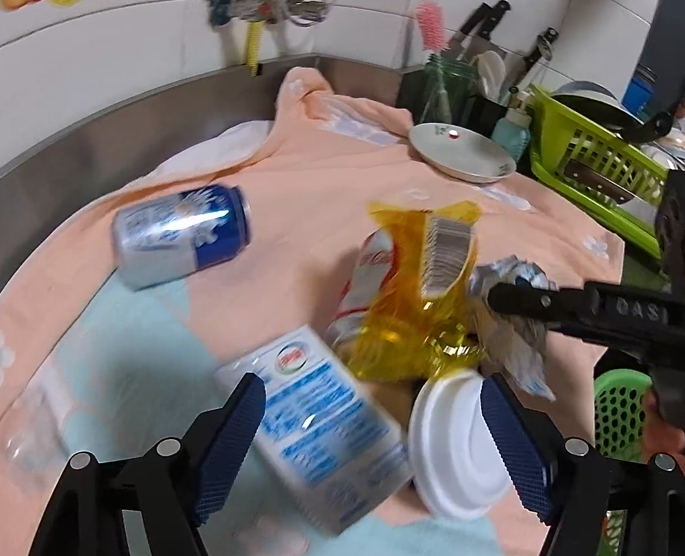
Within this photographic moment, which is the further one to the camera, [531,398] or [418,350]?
[531,398]

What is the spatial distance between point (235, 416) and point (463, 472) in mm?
122

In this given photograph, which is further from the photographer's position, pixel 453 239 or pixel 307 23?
pixel 307 23

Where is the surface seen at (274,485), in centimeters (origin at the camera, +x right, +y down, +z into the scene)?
(-4.2, 11.8, 16.6)

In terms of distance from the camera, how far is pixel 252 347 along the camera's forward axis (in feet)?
0.76

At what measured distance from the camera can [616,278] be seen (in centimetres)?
35.6

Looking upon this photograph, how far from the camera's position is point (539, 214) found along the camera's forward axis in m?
0.42

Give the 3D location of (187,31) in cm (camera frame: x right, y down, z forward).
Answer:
(-19.1, -28.9, 29.1)

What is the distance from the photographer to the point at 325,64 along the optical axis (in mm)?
550

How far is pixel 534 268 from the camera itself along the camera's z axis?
0.19 meters

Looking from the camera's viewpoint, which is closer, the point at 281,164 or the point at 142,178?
the point at 142,178

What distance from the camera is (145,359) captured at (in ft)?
0.68

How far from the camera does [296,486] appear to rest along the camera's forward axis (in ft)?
0.44

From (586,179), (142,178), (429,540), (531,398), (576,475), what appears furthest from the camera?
(586,179)

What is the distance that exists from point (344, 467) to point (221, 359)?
0.389 ft

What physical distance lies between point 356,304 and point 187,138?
0.32m

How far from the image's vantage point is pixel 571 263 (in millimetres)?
355

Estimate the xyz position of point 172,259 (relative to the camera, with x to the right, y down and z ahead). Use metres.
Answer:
(-0.129, -0.015, 0.236)

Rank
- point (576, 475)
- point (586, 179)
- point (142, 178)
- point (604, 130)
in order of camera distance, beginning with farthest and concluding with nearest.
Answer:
point (586, 179) → point (604, 130) → point (142, 178) → point (576, 475)

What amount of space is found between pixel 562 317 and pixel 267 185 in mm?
326

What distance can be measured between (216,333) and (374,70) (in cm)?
52.3

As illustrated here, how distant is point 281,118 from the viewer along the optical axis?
1.449ft

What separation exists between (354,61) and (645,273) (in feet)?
2.13
